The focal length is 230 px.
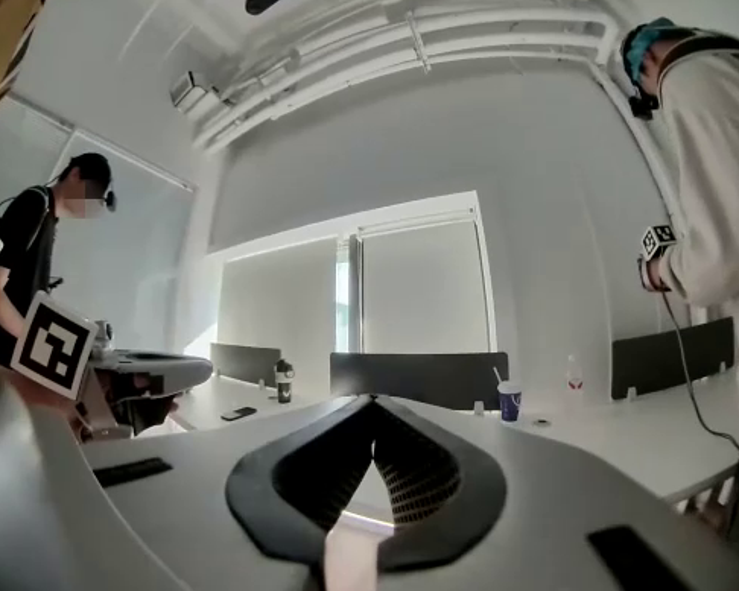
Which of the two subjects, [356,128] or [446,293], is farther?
[356,128]

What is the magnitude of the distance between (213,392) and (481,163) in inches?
77.68

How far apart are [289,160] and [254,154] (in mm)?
585

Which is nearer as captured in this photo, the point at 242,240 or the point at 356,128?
the point at 356,128

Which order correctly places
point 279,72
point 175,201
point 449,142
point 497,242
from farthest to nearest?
point 175,201 → point 279,72 → point 449,142 → point 497,242

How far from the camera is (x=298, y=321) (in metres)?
1.494

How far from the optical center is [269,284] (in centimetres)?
164.5

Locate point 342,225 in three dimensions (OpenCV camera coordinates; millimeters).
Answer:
(-170, -441, 1401)

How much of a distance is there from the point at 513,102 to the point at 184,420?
2392 millimetres

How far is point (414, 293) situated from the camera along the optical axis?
1.284 meters

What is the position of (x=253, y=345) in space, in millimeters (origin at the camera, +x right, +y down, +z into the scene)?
(-875, 387, 1625)

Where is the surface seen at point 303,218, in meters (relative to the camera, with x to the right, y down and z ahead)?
(-0.439, -0.507, 1.429)

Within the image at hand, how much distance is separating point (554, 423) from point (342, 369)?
90.7 centimetres

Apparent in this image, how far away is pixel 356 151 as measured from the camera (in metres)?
1.368

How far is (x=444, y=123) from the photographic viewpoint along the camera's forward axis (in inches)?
46.02

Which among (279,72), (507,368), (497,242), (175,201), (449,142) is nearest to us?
(507,368)

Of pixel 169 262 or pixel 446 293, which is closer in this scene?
pixel 446 293

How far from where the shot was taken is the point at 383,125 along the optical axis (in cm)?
133.1

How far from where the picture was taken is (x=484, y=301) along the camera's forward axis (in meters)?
1.140

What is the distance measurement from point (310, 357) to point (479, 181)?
4.644 ft

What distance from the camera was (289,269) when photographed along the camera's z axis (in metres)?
1.592

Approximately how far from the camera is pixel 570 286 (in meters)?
0.832

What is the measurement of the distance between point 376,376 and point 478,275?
74.6cm
